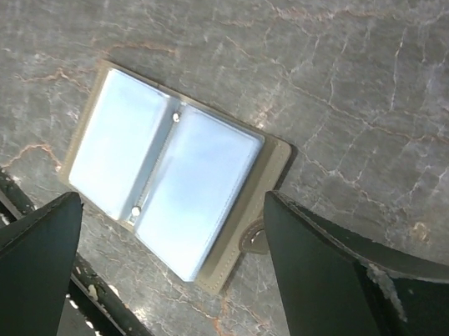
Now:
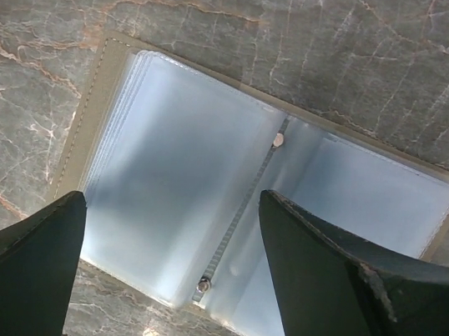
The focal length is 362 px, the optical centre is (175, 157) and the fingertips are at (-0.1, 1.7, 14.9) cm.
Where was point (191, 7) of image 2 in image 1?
[144, 47]
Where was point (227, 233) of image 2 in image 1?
[148, 178]
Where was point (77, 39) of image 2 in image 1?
[93, 66]
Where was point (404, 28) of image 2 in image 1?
[250, 50]
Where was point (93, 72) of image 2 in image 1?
[97, 83]
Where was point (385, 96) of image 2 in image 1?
[242, 91]
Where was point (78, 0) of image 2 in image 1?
[97, 47]
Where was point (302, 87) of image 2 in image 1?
[196, 87]
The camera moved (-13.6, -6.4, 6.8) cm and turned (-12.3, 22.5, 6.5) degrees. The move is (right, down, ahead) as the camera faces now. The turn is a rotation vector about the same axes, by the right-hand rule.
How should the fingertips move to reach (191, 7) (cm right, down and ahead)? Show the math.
Same point in image 1: (144, 47)
Lens distortion: small
Corrected for the turn = (144, 47) rotated by (12.3, -22.5, -6.5) degrees = (-47, -54)
Shift in x = -47 − 191 = -238 px
Pixels from centre = -47 − 175 = -222 px
Depth = (focal length × move right − pixels from centre × move ahead) / shift = (362 × (-13.6) − (-222) × 6.8) / (-238) = (-4923.2 − (-1509.6)) / (-238) = -3413.6 / (-238) = 14.3 cm
Right of the camera = (x − centre x) × depth / focal length = (191 − 175) × 14.3 / 362 = 0.6 cm
Down from the camera = (y − centre y) × depth / focal length = (7 − 157) × 14.3 / 362 = -5.9 cm
Offset = (right, down, depth) − fingertips = (0.6, -5.9, 14.3) − (-0.1, 1.7, 14.9) = (0.7, -7.6, -0.6) cm
Between the fingers? no
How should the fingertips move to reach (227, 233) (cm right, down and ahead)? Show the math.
Same point in image 1: (148, 178)
Lens distortion: small
Corrected for the turn = (148, 178) rotated by (12.3, -22.5, -6.5) degrees = (-11, 109)
Shift in x = -11 − 227 = -238 px
Pixels from centre = -11 − 175 = -186 px
Depth = (focal length × move right − pixels from centre × move ahead) / shift = (362 × (-13.6) − (-186) × 6.8) / (-238) = (-4923.2 − (-1264.8)) / (-238) = -3658.4 / (-238) = 15.4 cm
Right of the camera = (x − centre x) × depth / focal length = (227 − 175) × 15.4 / 362 = 2.2 cm
Down from the camera = (y − centre y) × depth / focal length = (233 − 157) × 15.4 / 362 = 3.2 cm
Offset = (right, down, depth) − fingertips = (2.2, 3.2, 15.4) − (-0.1, 1.7, 14.9) = (2.3, 1.5, 0.5) cm
Between the fingers? maybe
